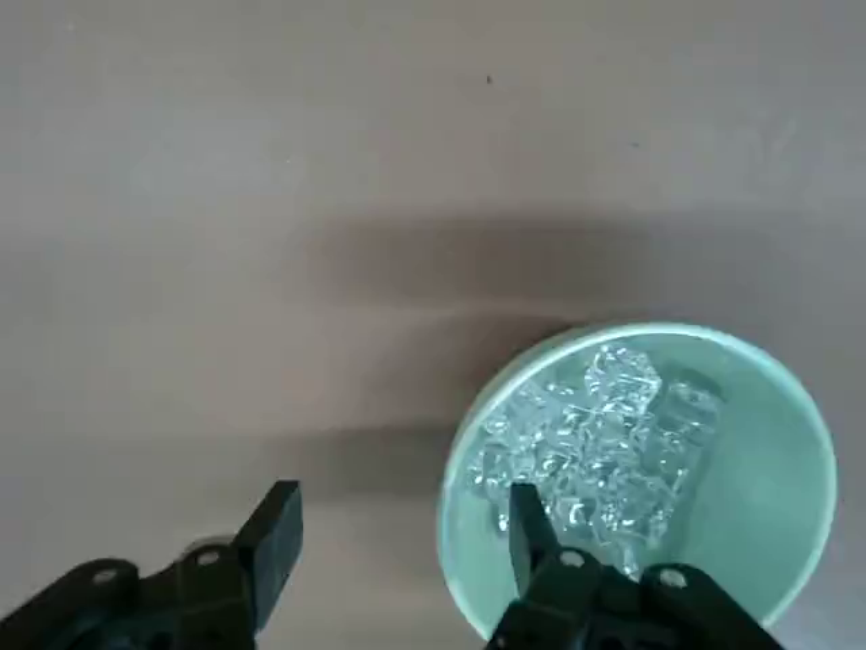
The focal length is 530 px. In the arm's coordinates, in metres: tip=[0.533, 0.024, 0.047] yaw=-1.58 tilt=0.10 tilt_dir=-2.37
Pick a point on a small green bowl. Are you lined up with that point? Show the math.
Small green bowl: at (765, 467)
Spot straight below the gripper: (407, 438)
Offset right in the image ≈ 0.118 m
Offset up in the image ≈ 0.002 m
Image right, in the arm's axes = (cos(yaw), sin(yaw)) = (cos(-1.58), sin(-1.58)) = (-0.009, -1.000)
Image up, in the arm's axes = (-sin(yaw), cos(yaw)) = (1.000, -0.009)
Move = offset right * image right + offset up * image up = 0.118 * (-0.009, -1.000) + 0.002 * (1.000, -0.009) = (0.001, -0.118) m
Goal = tip + move = (0.533, 0.024) + (0.001, -0.118) = (0.534, -0.094) m
Distance to move = sqrt(0.001^2 + (-0.118)^2) = 0.118 m
Lined up (within 0.02 m)? 0.118 >= 0.02, so no
